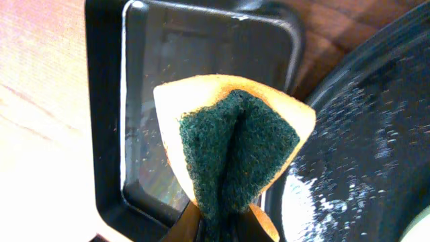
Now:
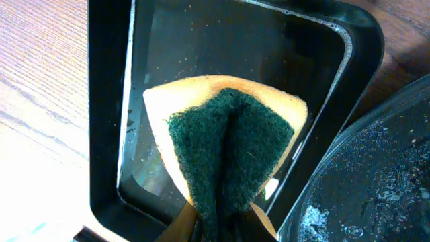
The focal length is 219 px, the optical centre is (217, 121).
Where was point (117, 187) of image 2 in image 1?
[121, 189]
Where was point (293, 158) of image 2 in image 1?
hidden
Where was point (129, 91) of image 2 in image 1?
[125, 98]
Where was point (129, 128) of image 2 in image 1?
[127, 134]
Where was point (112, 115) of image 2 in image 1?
[112, 120]
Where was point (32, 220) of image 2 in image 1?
[55, 229]
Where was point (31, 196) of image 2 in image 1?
[53, 205]
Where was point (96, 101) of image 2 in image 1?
[96, 107]
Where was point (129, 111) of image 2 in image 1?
[126, 117]
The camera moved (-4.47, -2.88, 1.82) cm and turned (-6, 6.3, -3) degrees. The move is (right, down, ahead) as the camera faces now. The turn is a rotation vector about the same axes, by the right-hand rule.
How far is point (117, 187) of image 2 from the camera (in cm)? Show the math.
Match in image 1: (121, 189)
Lens distortion: small
Without the rotation = (121, 189) rotated by (6, -6.3, 3) degrees = (91, 162)
Parallax in x = 91 - 117 = -26 px
Pixels from centre = 91 - 217 = -126 px
Depth = (focal length * move right - pixels from centre * move ahead) / parallax = (219 * (-4.47) - (-126) * 1.82) / (-26) = (-978.93 - (-229.32)) / (-26) = -749.61 / (-26) = 28.8 cm
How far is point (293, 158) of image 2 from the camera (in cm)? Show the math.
Match in image 1: hidden, so can't triangulate
Estimated depth: about 18.8 cm
